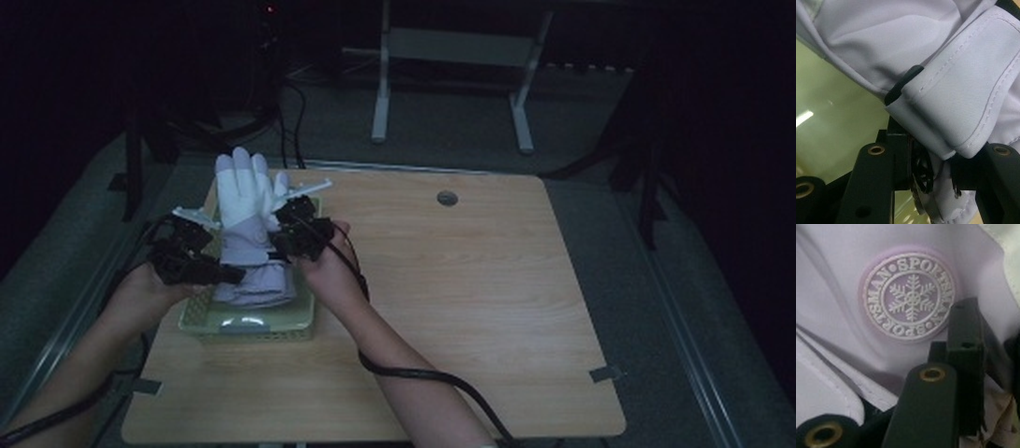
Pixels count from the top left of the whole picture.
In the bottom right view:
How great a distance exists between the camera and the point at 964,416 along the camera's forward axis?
0.08 meters

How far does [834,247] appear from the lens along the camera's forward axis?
87 millimetres

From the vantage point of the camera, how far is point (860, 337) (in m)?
0.10

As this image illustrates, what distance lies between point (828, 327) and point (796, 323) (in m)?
0.01

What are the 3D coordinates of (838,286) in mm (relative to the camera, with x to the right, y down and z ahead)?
(-19, -14, 91)

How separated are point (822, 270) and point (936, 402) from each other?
52 millimetres

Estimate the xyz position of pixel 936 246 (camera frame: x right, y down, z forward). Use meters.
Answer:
(0.008, -0.024, 0.084)

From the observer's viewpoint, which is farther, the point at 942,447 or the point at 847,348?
the point at 847,348

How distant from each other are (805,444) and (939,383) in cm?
2.7

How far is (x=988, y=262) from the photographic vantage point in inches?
3.44

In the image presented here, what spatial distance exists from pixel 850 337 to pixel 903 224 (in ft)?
0.12

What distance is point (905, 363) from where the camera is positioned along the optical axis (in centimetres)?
9.8

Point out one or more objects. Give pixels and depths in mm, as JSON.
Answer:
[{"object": "round snowflake badge", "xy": [908, 298], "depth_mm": 90}]

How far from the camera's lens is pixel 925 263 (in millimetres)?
85

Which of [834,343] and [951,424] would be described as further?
[834,343]

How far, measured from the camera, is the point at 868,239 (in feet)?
0.28

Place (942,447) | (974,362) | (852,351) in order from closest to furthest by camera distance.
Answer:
1. (942,447)
2. (974,362)
3. (852,351)

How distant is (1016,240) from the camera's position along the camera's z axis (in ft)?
0.27
